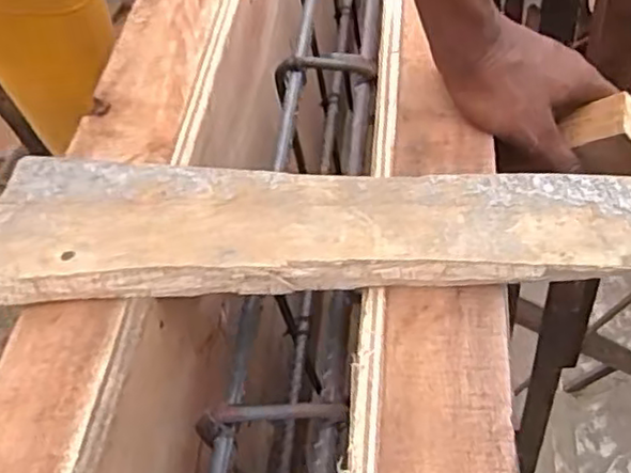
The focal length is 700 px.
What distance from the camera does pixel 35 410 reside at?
0.341 metres

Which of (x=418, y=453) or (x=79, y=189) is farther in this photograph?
(x=79, y=189)

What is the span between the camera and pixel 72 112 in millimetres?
658

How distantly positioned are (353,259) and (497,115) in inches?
5.24

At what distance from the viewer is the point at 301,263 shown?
34.5 centimetres

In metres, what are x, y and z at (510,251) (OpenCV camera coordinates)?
(0.095, 0.007, 0.328)

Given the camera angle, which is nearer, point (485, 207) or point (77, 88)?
point (485, 207)

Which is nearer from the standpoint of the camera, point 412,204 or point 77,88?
point 412,204

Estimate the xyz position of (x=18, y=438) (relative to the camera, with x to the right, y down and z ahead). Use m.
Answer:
(-0.126, 0.089, 0.334)

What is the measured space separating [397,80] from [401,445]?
0.247 m

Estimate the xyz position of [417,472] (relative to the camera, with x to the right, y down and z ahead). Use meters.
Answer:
(0.043, 0.099, 0.288)

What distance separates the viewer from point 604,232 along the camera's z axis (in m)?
0.326

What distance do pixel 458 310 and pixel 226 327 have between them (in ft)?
0.609

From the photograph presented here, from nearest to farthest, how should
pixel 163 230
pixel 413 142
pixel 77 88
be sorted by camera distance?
pixel 163 230
pixel 413 142
pixel 77 88

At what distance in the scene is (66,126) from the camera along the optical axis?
26.02 inches

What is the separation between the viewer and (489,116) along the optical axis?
40.2cm

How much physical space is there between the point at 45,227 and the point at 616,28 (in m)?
0.619

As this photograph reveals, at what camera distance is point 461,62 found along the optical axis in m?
0.400

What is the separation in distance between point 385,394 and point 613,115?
0.216 meters

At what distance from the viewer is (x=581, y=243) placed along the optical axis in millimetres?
325

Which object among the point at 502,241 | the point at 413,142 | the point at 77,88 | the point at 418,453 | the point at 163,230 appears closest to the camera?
the point at 418,453

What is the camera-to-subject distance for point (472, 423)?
0.297 meters
